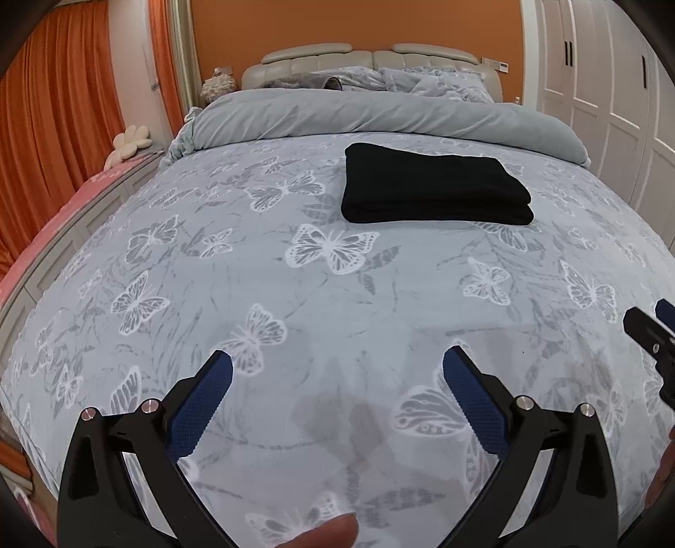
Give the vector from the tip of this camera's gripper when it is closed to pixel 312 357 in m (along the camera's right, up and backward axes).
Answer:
(-0.019, -0.036, -0.080)

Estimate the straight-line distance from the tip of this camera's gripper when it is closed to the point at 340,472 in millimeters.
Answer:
100

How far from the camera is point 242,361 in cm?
21.0

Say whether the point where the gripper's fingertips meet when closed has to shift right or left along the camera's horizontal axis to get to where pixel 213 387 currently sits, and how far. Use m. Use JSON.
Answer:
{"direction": "left", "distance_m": 0.050}

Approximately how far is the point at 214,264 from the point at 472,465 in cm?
34.8

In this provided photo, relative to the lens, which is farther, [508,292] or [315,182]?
[315,182]

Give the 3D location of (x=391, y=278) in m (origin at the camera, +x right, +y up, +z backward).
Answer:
(0.059, -0.005, -0.269)

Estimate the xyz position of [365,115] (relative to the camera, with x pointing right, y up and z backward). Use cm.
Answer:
(10.0, 53.6, -75.6)

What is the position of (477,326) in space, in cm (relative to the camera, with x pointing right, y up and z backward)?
(13.2, -4.9, -21.4)

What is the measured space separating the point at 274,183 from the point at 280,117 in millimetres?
498

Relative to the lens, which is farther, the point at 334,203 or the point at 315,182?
the point at 315,182

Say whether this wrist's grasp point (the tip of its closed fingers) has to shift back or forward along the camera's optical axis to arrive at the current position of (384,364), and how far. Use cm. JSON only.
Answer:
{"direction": "forward", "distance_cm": 6.9}

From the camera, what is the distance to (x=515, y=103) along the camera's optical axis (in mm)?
1307

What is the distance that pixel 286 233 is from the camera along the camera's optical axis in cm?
35.0

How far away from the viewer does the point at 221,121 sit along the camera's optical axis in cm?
82.4

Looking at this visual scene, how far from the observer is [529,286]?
239 mm

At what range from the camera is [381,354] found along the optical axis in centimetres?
20.6

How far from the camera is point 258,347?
220mm

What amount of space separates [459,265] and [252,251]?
0.843 ft

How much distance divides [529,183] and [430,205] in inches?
14.31

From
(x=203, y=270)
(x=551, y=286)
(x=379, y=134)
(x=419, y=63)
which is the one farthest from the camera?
(x=419, y=63)

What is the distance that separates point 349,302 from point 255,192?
33.4cm

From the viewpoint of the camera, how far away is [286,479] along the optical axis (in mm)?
135

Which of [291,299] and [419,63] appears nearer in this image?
[291,299]

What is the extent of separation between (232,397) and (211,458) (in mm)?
57

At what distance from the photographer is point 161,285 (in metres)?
0.29

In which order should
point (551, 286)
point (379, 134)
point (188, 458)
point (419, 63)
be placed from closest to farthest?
point (188, 458), point (551, 286), point (379, 134), point (419, 63)
